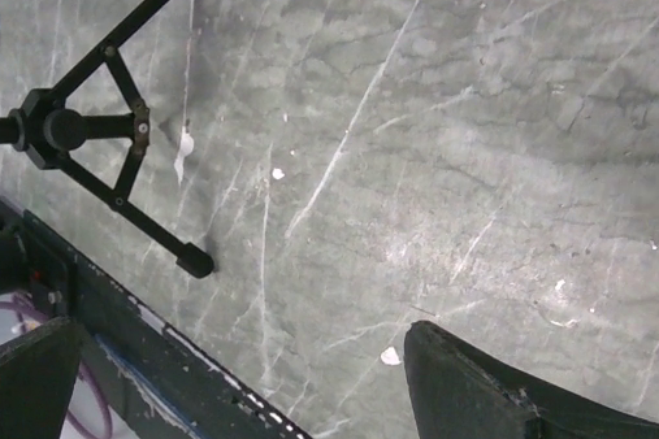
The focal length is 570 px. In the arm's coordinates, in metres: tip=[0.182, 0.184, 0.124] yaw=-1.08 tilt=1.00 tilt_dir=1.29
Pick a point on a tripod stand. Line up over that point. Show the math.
Tripod stand: pixel (52, 129)
Spot straight below the gripper: (465, 258)
Offset right in the picture ~ -0.184 m
Offset up in the picture ~ 0.050 m
Picture right, in the arm's axes = (cos(yaw), sin(yaw)) = (cos(-1.08), sin(-1.08)) = (0.471, -0.882)
Picture up, in the arm's axes = (-sin(yaw), cos(yaw)) = (0.882, 0.471)
Move = offset right * picture right + offset up * picture up = -0.184 * (0.471, -0.882) + 0.050 * (0.882, 0.471) = (-0.043, 0.186) m
Goal = tip + move = (0.182, 0.184) + (-0.043, 0.186) = (0.139, 0.370) m
Distance to move = sqrt((-0.043)**2 + 0.186**2) = 0.191 m
Lined up before the move (within 0.02 m)? 0.191 >= 0.02, so no
